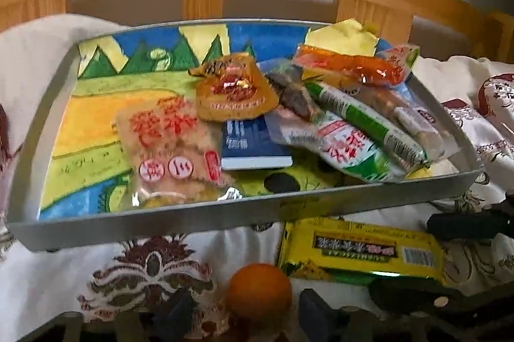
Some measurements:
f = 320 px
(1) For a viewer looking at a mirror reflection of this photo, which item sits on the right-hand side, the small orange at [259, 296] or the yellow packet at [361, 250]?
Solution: the small orange
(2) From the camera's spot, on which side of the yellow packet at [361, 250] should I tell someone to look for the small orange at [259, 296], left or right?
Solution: left
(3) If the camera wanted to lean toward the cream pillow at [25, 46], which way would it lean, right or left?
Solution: left
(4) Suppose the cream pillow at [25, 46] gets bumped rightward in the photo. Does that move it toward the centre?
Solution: yes
